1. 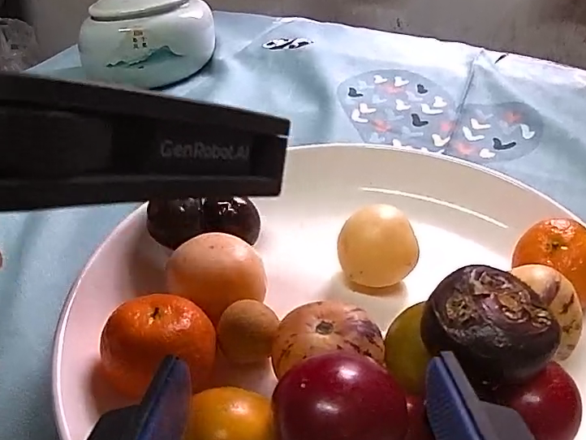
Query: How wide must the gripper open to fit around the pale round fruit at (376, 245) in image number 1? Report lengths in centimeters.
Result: The pale round fruit at (376, 245) in image number 1: about 3.8 centimetres.
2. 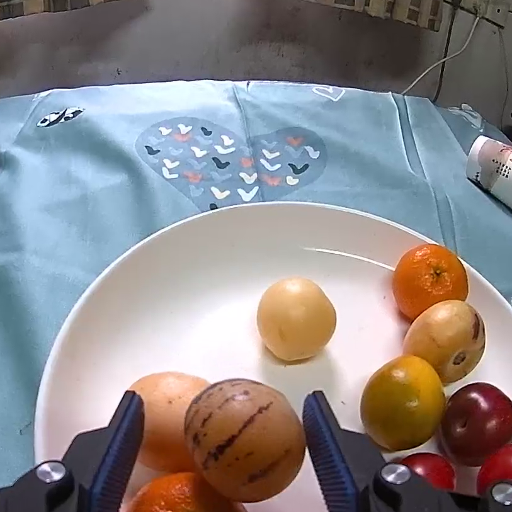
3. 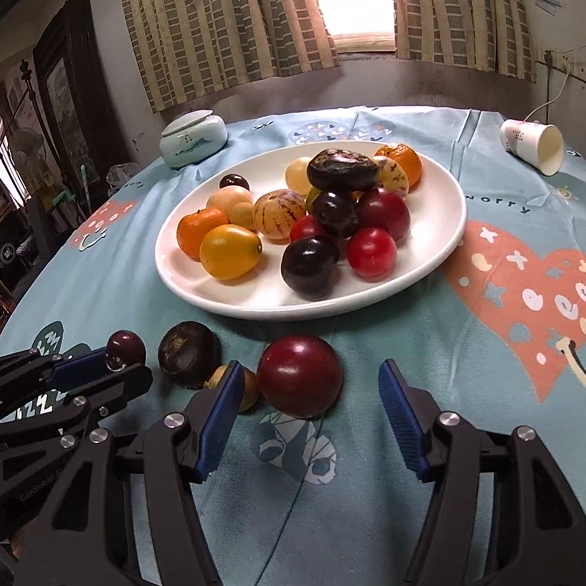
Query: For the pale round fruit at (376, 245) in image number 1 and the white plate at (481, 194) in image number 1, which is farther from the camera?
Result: The white plate, I'd say.
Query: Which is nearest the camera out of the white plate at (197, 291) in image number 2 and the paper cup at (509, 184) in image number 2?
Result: the white plate
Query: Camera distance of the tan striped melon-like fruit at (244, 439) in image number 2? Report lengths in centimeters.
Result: 10.2 centimetres from the camera.
